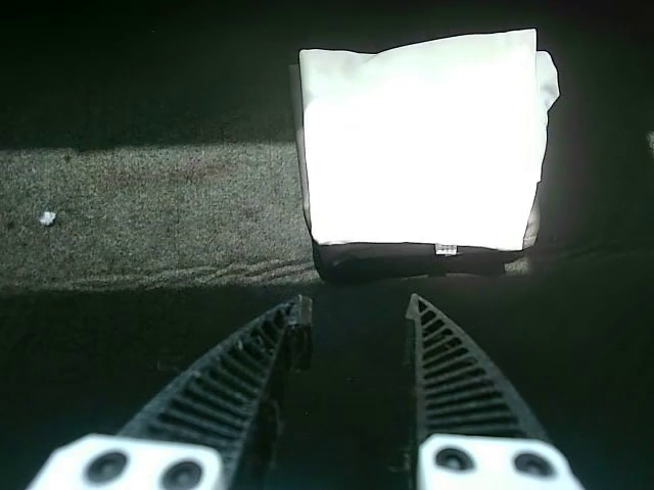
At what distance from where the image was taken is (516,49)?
0.334 metres

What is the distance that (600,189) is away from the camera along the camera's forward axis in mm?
379

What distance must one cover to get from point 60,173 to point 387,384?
0.906ft

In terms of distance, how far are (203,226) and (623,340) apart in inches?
12.96

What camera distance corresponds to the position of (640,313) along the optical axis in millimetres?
363

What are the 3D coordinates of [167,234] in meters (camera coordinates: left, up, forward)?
(0.111, 0.003, 0.331)

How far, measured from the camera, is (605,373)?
1.148 feet

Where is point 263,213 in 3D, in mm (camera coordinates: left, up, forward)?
(45, 18, 342)

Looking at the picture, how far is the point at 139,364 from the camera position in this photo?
1.028 feet

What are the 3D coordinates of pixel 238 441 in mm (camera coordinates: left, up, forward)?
(15, -36, 84)

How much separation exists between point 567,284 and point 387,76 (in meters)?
0.210

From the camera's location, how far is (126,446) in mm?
76

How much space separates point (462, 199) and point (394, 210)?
5.2 centimetres

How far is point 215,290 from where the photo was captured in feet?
1.076

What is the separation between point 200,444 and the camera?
0.082 metres

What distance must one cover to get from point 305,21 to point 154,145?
155 millimetres

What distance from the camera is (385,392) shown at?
32.9cm

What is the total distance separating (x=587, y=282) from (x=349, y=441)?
8.61 inches
